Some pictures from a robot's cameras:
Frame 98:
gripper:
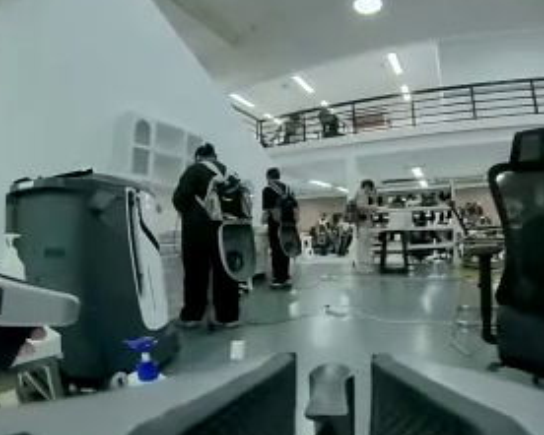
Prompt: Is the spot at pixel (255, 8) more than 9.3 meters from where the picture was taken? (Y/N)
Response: N

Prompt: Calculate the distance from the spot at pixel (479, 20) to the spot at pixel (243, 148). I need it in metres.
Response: 5.34 meters

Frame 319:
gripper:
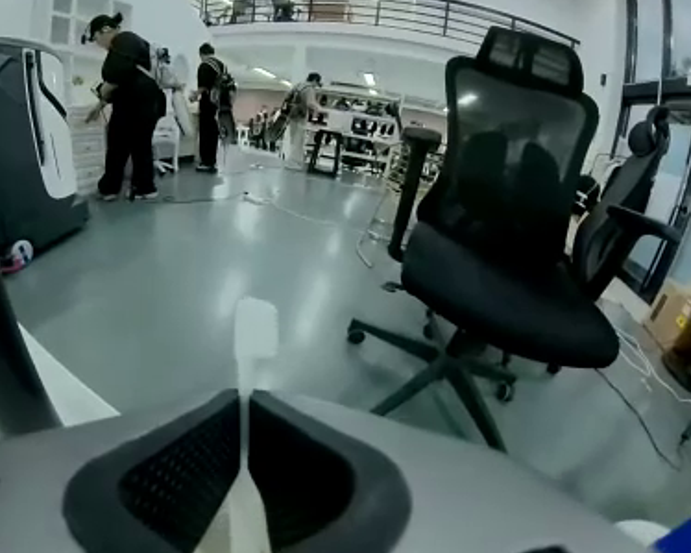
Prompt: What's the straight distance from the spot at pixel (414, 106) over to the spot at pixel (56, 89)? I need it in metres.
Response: 6.20 meters

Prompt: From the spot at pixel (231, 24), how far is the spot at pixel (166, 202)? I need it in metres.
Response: 4.71 meters

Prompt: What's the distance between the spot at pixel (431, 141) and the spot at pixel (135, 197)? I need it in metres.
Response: 2.20 meters

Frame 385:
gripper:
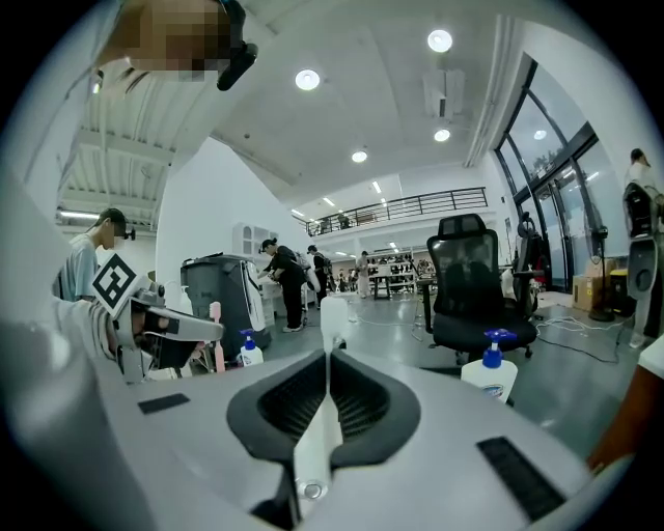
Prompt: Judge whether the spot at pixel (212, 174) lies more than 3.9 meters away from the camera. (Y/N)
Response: N

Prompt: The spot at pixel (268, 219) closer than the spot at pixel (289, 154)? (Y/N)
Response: Y

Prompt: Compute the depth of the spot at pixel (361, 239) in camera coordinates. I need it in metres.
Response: 5.88 meters

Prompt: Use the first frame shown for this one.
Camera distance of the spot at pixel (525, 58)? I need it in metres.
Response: 4.13 meters

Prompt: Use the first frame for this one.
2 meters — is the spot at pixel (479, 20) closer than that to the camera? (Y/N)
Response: N

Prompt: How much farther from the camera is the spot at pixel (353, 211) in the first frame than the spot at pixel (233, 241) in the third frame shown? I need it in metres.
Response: 2.07 meters

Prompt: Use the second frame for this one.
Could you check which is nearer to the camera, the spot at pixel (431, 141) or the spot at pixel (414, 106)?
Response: the spot at pixel (431, 141)

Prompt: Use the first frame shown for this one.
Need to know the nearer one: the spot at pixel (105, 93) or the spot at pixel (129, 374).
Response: the spot at pixel (129, 374)

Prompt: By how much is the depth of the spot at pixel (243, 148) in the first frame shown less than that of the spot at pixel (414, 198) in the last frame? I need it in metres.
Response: 0.87 meters

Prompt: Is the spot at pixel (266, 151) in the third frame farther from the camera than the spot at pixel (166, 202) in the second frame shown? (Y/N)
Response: Y

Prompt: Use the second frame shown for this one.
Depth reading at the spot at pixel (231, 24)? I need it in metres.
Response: 3.86 meters

